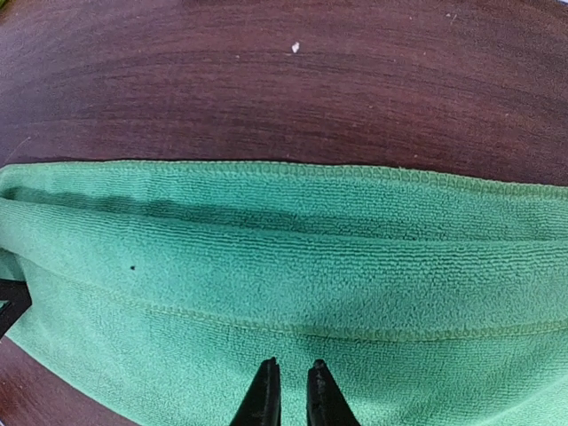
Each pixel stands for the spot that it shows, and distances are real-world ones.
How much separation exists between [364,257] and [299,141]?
0.051m

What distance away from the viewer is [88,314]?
0.459 feet

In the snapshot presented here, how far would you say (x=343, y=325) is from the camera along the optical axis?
0.357ft

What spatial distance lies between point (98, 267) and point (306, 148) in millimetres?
122

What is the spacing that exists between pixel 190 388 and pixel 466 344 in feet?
0.410

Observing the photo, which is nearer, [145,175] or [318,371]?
[318,371]

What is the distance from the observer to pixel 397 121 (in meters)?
0.109

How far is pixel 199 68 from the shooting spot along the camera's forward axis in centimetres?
12.8

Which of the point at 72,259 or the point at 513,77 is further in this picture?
the point at 72,259

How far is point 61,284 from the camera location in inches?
5.83

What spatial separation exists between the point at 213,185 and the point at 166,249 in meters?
0.037

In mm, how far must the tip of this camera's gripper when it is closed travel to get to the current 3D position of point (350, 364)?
29

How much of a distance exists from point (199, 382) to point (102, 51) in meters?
0.198

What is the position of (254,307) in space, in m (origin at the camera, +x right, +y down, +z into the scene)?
(-0.014, 0.039, 0.117)

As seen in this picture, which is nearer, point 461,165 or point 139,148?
point 461,165

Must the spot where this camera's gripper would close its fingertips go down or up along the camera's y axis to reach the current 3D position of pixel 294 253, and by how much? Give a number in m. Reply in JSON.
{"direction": "up", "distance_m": 0.038}

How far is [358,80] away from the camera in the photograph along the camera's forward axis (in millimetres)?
112

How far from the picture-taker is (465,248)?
3.90 inches

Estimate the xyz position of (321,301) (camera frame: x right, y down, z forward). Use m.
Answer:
(0.013, 0.034, 0.111)

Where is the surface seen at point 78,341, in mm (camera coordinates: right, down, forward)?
(-129, 80, 142)

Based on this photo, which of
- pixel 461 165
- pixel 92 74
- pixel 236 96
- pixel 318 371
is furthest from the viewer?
pixel 92 74

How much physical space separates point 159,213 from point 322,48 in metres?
0.103

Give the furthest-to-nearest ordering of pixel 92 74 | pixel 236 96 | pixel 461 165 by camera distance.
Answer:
pixel 92 74 > pixel 236 96 > pixel 461 165

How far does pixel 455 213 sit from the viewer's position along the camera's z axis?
0.330 ft

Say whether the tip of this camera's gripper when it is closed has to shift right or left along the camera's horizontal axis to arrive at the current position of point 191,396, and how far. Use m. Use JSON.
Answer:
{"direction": "left", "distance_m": 0.049}

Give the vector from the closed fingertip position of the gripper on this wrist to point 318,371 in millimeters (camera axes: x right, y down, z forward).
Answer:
(7, -7, -12)

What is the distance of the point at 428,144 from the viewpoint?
10.6 centimetres
